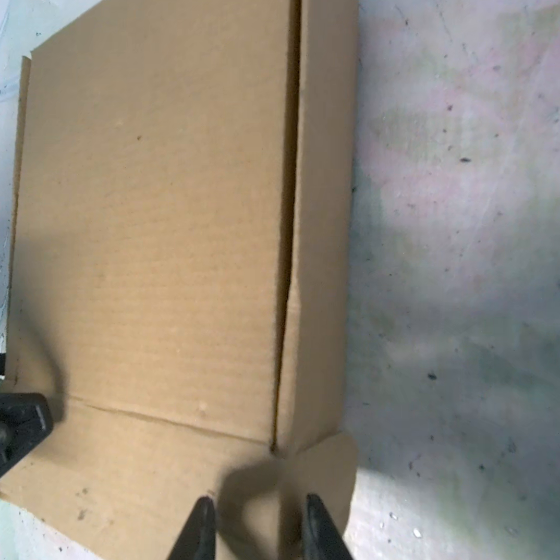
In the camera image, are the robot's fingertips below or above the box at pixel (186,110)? Below
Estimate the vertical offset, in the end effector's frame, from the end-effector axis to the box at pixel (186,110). Up by 9.1 cm
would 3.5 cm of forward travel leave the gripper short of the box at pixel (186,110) Yes
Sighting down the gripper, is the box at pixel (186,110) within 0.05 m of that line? No
